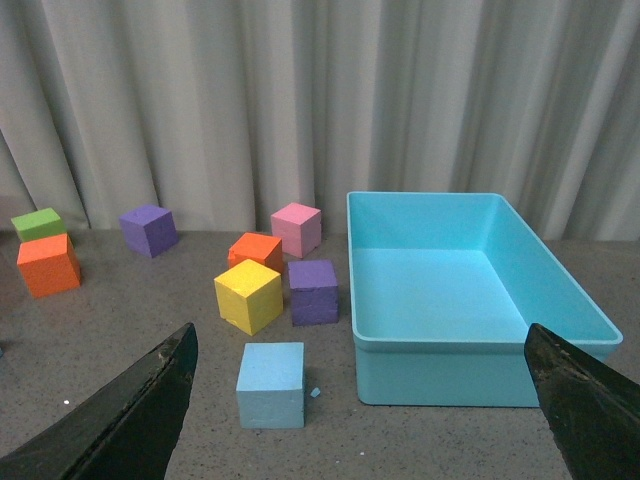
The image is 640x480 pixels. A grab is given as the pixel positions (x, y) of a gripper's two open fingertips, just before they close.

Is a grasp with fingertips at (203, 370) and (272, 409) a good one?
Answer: No

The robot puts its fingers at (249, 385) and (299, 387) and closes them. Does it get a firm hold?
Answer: No

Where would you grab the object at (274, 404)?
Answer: [[233, 386], [314, 385]]

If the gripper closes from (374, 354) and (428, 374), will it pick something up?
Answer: No

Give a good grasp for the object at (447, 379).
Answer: [[332, 329], [371, 334]]

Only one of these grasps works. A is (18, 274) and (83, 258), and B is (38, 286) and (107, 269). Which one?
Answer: A

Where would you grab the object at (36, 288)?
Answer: [[18, 273], [83, 257]]

